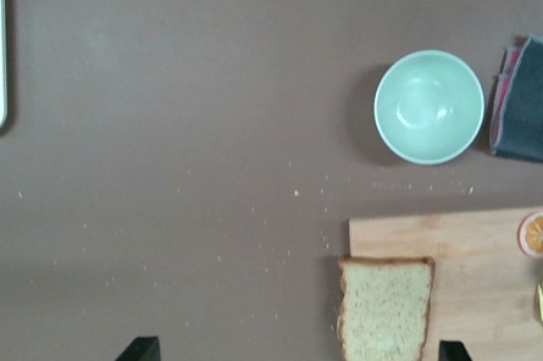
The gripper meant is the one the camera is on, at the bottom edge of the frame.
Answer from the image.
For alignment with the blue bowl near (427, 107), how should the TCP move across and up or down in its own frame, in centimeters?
right: 12.1 centimeters / up: 9.8 centimeters
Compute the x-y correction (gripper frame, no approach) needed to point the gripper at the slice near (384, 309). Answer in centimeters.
right: 7.3 centimeters / down: 13.8 centimeters
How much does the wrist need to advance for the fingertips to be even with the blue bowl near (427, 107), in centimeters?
39.3 centimeters
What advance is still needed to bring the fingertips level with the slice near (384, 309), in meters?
0.380 meters
